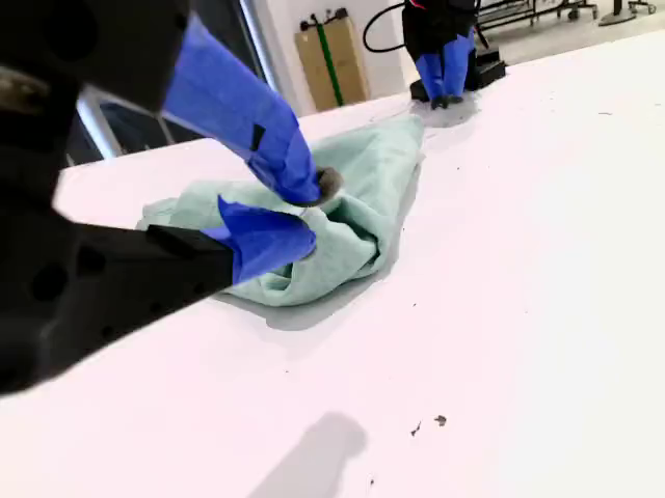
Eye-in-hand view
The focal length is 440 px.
<question>Please determine how far apart point [648, 147] and point [167, 443] are. (Unit: metres) Round it.</question>
<answer>I get 0.25 m.</answer>
<question>i need the depth for point [648, 147]
(Unit: metres) Round it.</question>
<answer>It's roughly 0.23 m from the lens.</answer>
<question>What's the extra depth of point [537, 131] beyond point [563, 460]? (Unit: metres) Round it.</question>
<answer>0.20 m more distance.</answer>
<question>camera-to-point [303, 304] minus camera-to-point [100, 441]? (Unit: metres) Round it.</question>
<answer>Close to 0.04 m.</answer>
